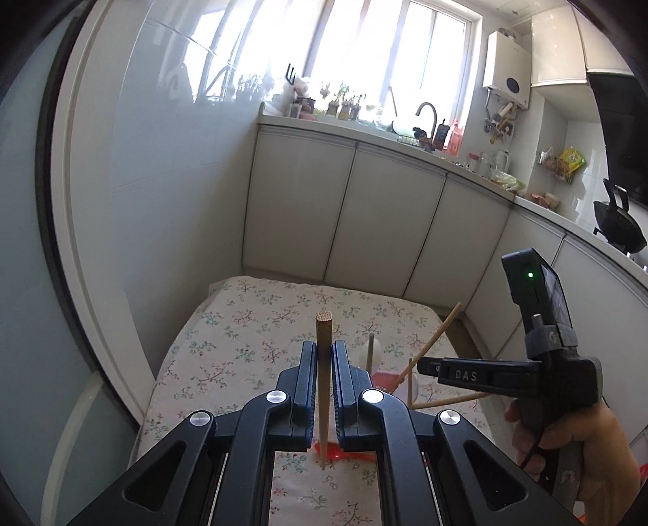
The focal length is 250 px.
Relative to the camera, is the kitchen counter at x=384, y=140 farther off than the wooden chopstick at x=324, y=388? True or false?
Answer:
True.
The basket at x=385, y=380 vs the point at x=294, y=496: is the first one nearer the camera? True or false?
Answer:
False.
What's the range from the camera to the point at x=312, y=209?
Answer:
Approximately 101.6 cm.
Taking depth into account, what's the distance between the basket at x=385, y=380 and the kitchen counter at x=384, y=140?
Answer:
They're about 87.7 cm apart.
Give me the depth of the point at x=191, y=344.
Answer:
Its depth is about 39.4 cm.
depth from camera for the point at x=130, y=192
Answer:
The camera is 31.3 cm from the point at x=130, y=192.
